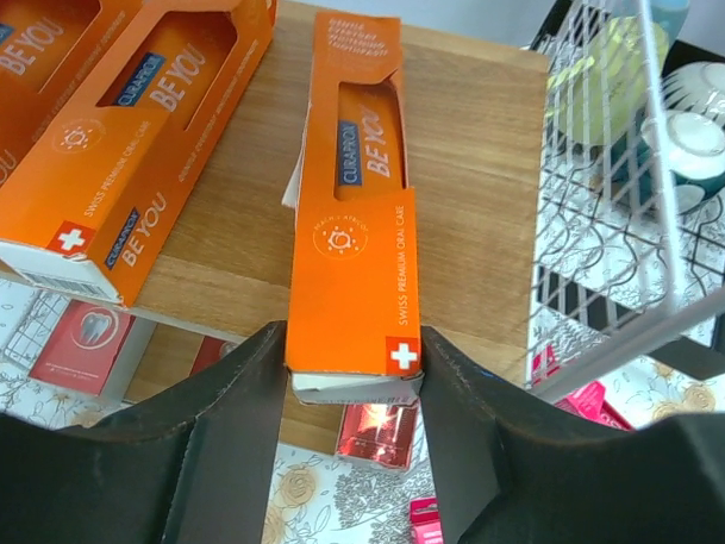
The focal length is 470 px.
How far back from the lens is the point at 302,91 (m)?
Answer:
0.214 m.
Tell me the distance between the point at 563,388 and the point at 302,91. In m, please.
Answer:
The distance is about 0.165 m.
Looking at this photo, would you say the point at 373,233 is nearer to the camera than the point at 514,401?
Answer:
No.
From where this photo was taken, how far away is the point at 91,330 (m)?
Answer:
The camera is 0.350 m from the point at 91,330.
